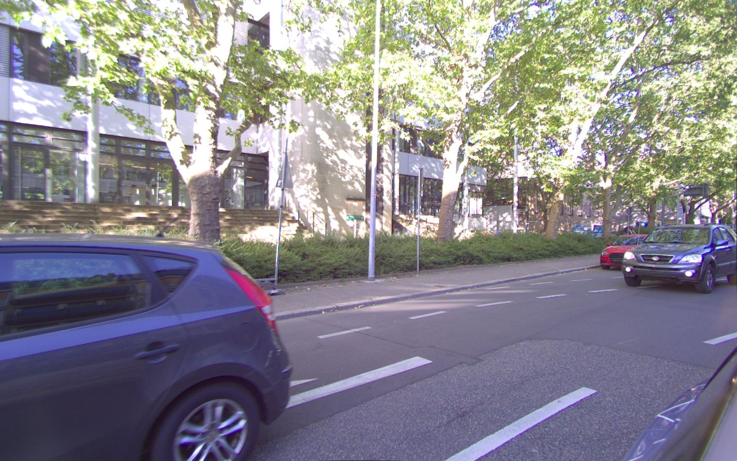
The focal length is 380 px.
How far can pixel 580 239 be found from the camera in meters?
20.7

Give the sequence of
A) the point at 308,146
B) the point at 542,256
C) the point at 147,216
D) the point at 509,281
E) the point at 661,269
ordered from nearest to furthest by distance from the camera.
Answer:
the point at 661,269, the point at 509,281, the point at 147,216, the point at 542,256, the point at 308,146

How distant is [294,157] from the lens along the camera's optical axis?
1916cm

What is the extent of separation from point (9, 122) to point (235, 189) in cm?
998

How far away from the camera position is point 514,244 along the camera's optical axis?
1703 centimetres

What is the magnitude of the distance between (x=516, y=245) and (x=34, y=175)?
50.7 m

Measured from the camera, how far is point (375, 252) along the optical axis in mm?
10624

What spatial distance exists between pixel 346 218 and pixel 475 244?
7.35 metres

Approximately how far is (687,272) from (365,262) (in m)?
8.05

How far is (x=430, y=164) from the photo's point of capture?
31.9m

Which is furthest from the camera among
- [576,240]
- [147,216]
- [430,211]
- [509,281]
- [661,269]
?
[430,211]

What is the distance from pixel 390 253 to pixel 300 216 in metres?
8.26

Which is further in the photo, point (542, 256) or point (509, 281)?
point (542, 256)

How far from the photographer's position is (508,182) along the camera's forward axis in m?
49.9

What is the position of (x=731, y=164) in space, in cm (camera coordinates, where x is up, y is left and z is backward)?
(551, -3396, -3521)

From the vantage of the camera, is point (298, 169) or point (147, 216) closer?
point (147, 216)

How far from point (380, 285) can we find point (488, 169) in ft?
131

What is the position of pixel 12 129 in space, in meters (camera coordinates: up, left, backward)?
(4.64, 17.50, -19.01)

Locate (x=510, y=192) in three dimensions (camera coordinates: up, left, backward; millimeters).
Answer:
(3564, -16146, -41859)

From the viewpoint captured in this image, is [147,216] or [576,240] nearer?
[147,216]

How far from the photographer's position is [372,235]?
1292 cm

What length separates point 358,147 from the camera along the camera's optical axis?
68.0 feet

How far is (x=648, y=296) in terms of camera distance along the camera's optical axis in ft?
28.1
